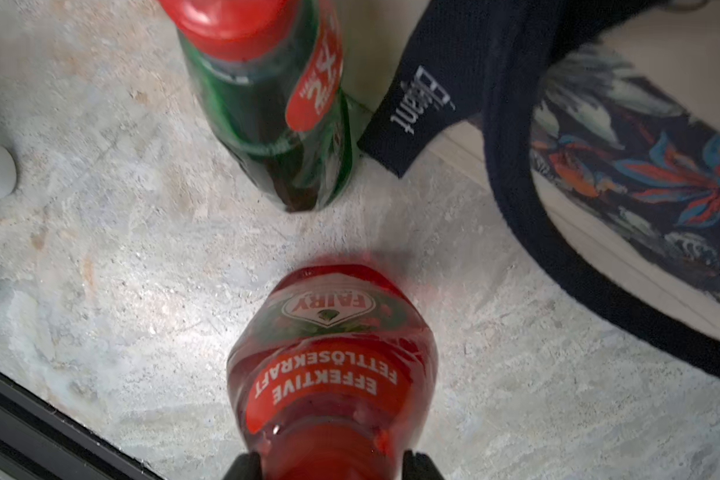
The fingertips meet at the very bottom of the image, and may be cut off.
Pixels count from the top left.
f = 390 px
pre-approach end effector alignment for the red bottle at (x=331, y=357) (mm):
1 to the right, 11 up
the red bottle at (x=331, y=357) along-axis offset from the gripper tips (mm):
28
